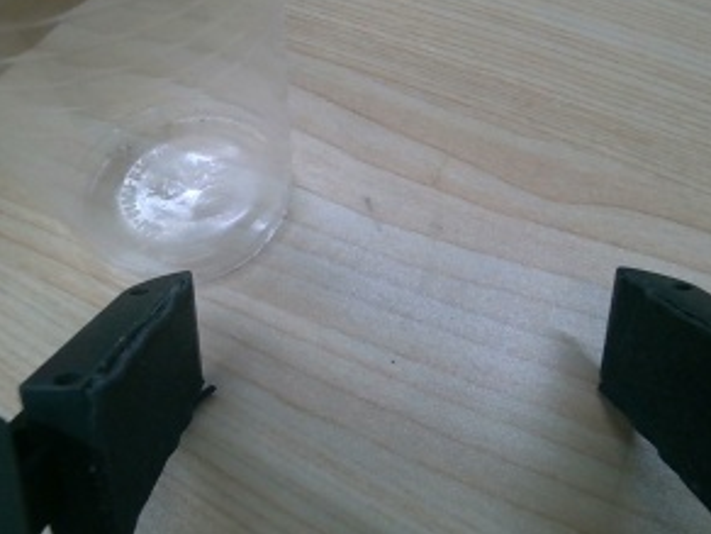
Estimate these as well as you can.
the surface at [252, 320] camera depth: 10.8cm
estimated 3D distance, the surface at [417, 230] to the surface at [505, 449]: 4.9cm
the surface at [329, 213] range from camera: 12.1cm
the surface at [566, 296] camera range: 11.1cm
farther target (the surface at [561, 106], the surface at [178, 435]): the surface at [561, 106]
